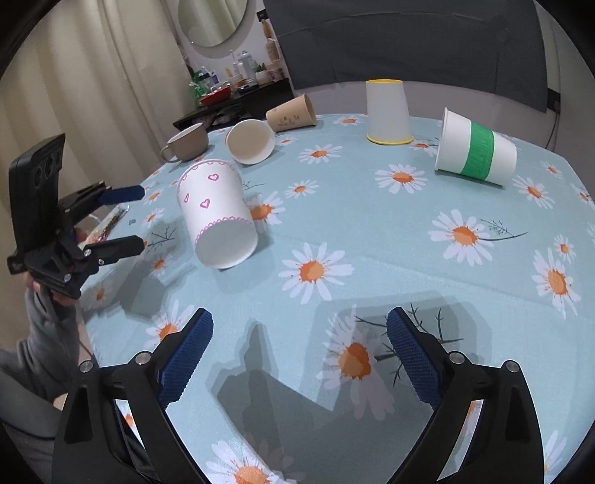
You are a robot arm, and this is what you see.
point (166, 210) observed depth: 0.33 metres.
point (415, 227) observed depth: 0.17 metres.
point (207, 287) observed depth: 0.19 metres.
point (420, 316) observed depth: 0.13 metres.
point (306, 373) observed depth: 0.12 metres.
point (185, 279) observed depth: 0.21 metres.
